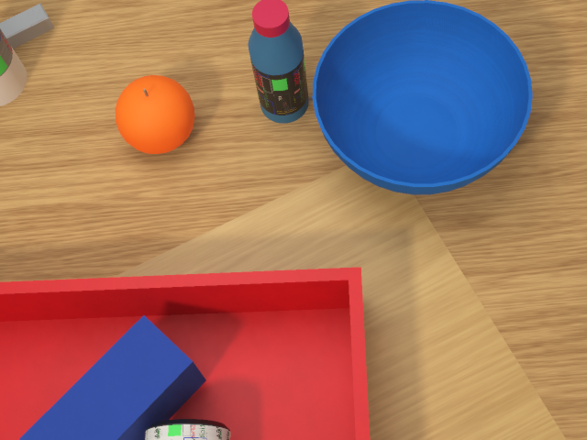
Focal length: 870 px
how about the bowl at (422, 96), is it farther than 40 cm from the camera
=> Yes
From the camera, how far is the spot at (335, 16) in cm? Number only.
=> 87.6
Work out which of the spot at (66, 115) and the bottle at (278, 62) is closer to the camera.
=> bottle at (278, 62)
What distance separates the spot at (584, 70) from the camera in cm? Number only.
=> 83.0
